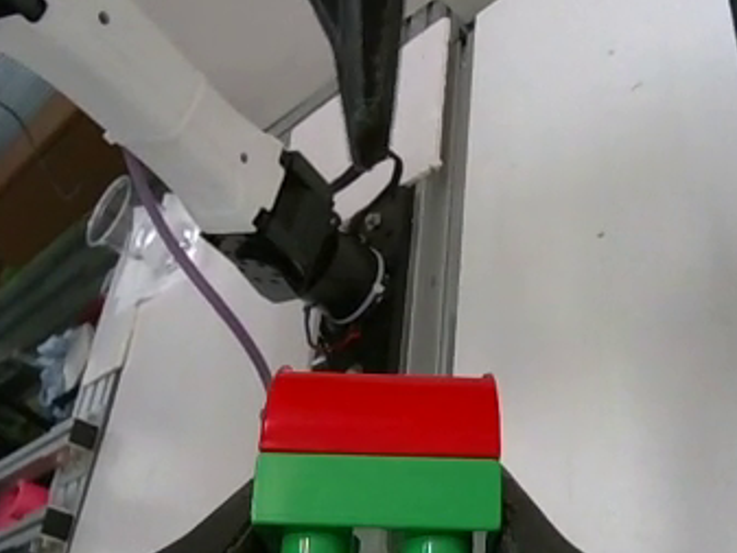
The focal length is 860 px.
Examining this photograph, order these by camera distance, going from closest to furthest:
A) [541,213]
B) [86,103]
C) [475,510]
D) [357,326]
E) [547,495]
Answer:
1. [475,510]
2. [547,495]
3. [86,103]
4. [541,213]
5. [357,326]

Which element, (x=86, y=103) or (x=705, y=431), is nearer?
(x=705, y=431)

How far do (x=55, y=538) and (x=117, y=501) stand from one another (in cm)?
9.5

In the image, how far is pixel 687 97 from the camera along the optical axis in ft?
1.789

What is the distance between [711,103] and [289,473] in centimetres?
49.1

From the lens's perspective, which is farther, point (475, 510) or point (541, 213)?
point (541, 213)

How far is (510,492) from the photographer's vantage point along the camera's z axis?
12.3cm

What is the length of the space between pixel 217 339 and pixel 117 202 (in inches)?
10.03

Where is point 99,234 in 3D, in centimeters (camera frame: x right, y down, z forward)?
(-30.2, -4.4, 100.0)

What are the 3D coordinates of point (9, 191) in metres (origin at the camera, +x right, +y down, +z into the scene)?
(-1.640, -0.378, 4.112)

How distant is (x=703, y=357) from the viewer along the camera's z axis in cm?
43.7

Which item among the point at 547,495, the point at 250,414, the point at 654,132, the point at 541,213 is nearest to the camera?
the point at 547,495

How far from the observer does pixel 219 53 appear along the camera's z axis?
3.129 feet

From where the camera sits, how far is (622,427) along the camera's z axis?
453mm

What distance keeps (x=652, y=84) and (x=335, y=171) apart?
0.342m

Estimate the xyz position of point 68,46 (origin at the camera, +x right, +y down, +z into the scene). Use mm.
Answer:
(-150, -114, 459)

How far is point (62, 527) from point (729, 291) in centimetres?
74.5

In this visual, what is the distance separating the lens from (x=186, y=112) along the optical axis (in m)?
0.522

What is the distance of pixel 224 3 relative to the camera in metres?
0.903

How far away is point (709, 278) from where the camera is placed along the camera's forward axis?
46.1cm

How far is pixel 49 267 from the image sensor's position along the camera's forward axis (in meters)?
4.157

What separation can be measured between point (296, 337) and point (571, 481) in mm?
343

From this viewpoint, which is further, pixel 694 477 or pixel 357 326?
pixel 357 326
